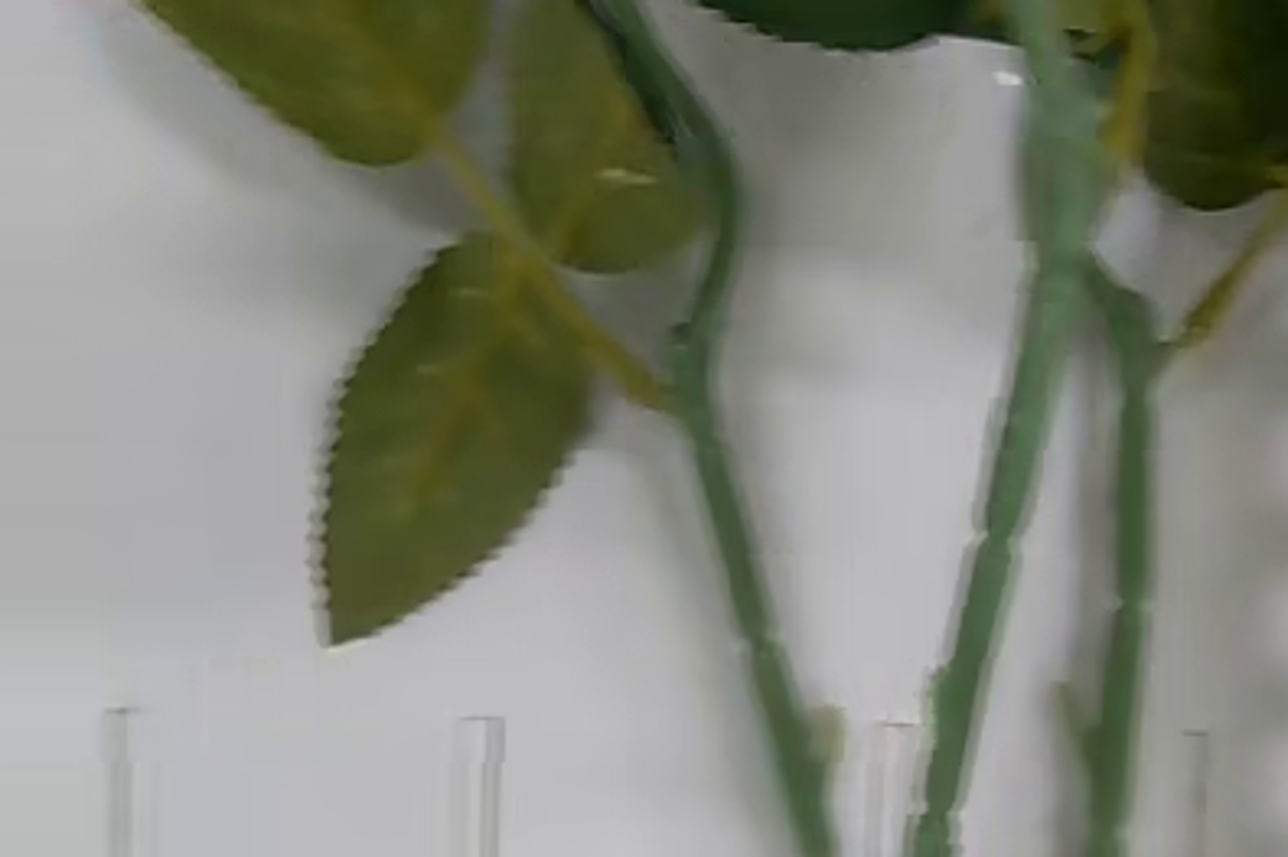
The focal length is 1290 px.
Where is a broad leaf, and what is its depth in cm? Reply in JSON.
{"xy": [471, 405], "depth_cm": 17.3}
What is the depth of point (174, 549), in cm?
17.7
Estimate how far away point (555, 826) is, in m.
0.182
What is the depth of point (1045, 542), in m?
0.195
